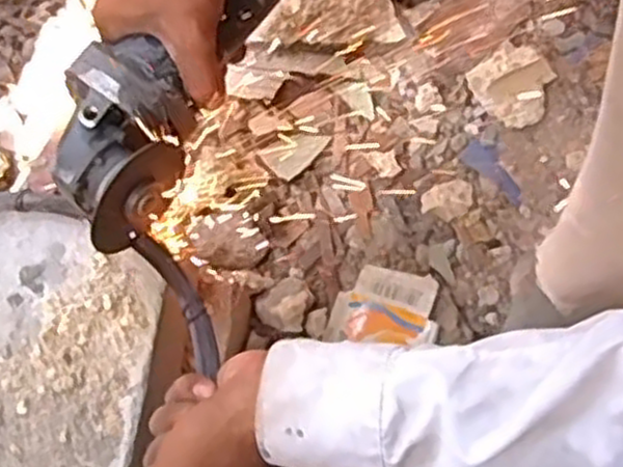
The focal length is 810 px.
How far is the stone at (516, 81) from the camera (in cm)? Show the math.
Edges: (489, 55), (541, 119)
Actual size ≈ 7.2 cm
Size in pixels = √((541 − 489)² + (119 − 55)²) = 82 px
Depth = focal length × actual size / size in pixels = 810 × 7.2 / 82 = 71.1 cm
